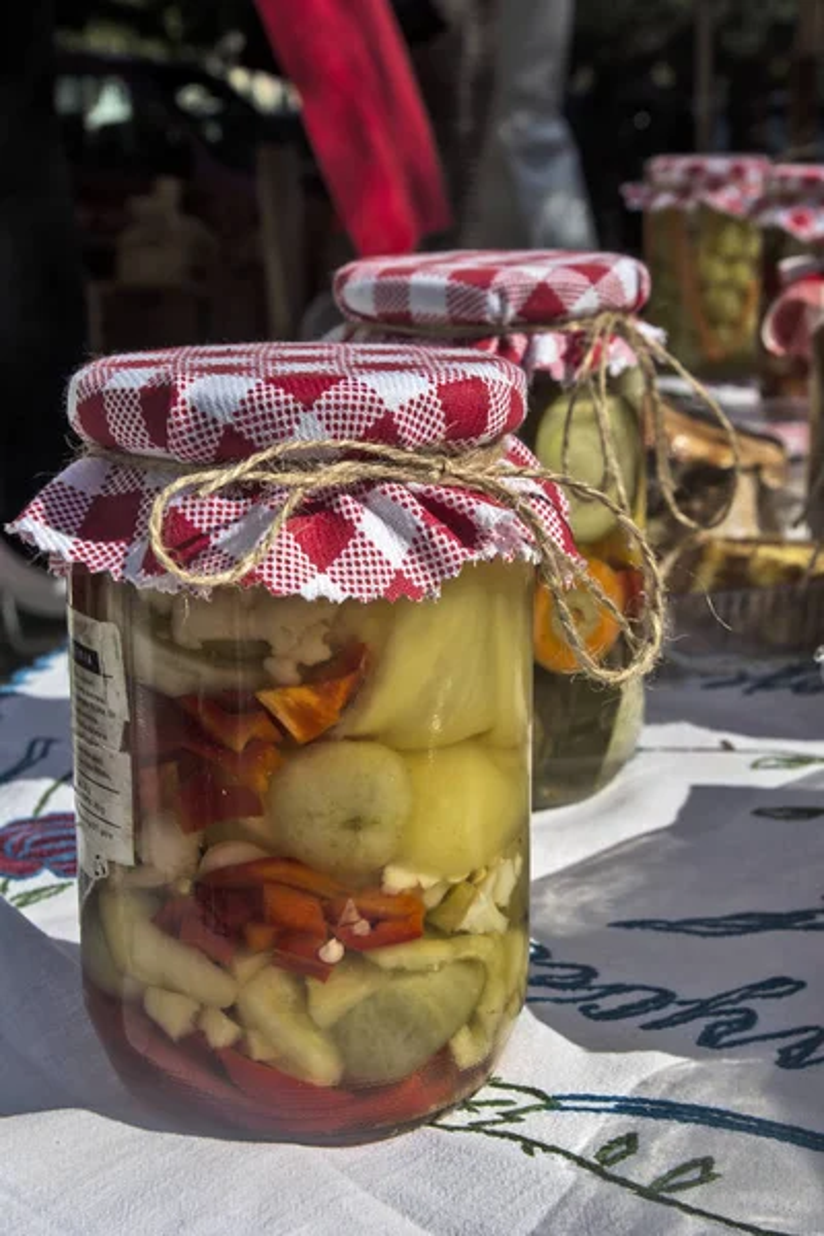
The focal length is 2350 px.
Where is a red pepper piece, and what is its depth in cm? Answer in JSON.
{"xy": [338, 1101], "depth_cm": 49.7}
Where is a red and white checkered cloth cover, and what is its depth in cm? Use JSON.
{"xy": [495, 299], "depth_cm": 63.7}
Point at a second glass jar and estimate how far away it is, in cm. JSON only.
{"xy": [561, 691], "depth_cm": 67.4}
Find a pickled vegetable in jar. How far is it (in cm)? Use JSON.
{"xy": [301, 728], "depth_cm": 48.5}
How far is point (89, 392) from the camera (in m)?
0.495
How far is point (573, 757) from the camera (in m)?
0.685
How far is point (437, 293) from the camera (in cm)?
64.1
